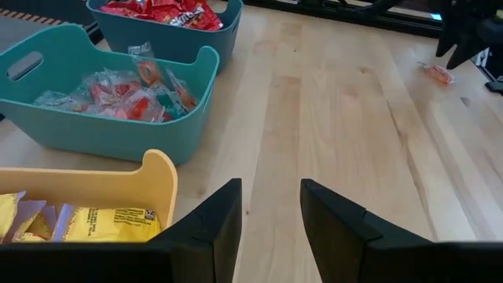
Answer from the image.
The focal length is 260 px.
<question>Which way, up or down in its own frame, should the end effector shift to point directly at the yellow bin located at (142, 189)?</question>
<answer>Down.</answer>
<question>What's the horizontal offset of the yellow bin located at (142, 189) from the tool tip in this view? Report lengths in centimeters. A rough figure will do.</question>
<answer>10 centimeters to the left.</answer>
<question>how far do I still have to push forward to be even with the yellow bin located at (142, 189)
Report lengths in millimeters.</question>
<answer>Around 87 millimeters.</answer>
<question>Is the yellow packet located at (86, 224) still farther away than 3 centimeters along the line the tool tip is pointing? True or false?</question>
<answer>True.</answer>
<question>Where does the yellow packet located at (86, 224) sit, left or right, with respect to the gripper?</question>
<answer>Left.</answer>
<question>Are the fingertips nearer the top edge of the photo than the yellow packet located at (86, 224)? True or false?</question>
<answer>True.</answer>
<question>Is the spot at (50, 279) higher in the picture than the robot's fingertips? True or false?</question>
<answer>False.</answer>
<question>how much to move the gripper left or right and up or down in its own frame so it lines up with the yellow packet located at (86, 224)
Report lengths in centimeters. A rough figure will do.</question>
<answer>14 centimeters to the left, 7 centimeters down.</answer>
